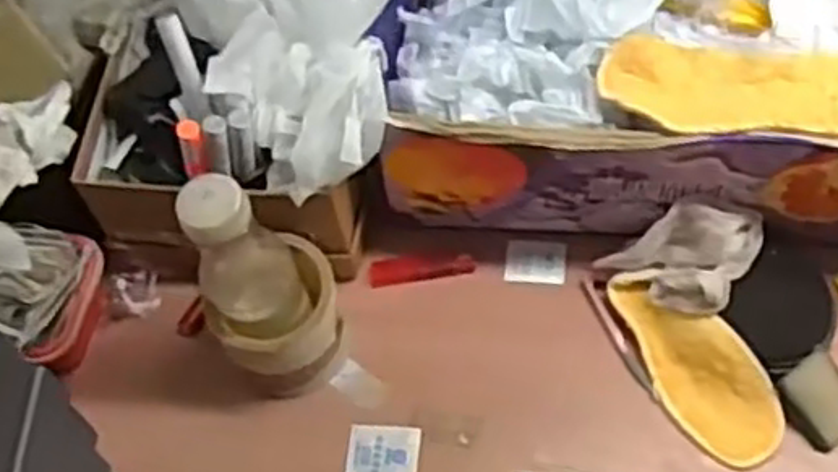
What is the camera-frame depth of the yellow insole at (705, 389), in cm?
72.6
